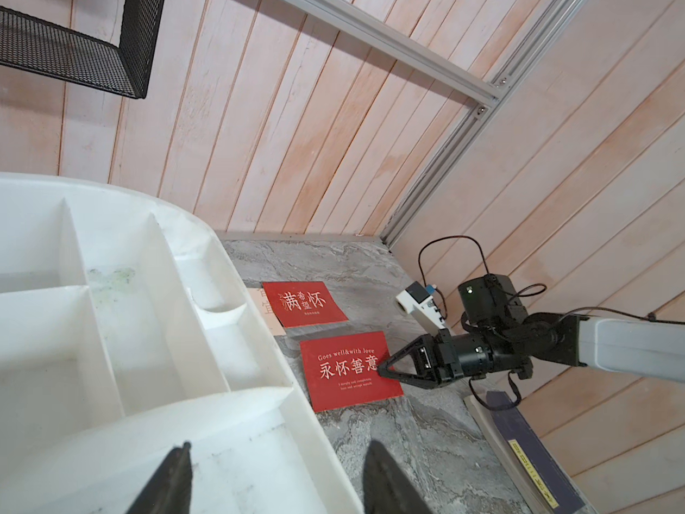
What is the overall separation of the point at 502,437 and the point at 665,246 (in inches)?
15.12

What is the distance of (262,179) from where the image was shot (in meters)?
0.636

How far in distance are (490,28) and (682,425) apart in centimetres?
67.6

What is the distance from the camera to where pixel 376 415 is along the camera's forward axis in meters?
0.538

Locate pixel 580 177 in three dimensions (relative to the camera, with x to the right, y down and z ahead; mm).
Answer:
(416, -135, 743)

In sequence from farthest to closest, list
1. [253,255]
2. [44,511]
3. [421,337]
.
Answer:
1. [253,255]
2. [421,337]
3. [44,511]

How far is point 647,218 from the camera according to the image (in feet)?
2.276

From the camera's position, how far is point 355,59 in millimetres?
592

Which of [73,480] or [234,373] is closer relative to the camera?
[73,480]

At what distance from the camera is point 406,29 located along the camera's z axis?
0.608m

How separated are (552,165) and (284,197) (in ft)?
1.665

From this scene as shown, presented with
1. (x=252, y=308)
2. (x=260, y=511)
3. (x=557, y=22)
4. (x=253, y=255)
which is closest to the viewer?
(x=260, y=511)

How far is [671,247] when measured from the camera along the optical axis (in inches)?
26.76

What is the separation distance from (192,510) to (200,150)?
0.475m

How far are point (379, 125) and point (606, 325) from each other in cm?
45.3

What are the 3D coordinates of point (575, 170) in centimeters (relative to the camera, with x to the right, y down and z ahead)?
(41.0, -14.7, 74.9)

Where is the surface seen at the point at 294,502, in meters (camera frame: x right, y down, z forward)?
(-0.027, 0.121, 0.193)

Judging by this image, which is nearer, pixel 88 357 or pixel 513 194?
pixel 88 357

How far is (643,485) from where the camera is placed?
704 mm

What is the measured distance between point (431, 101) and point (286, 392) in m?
0.684

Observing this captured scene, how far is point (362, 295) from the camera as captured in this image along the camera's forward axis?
0.722m

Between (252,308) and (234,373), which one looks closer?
(234,373)

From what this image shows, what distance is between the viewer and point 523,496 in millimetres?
598
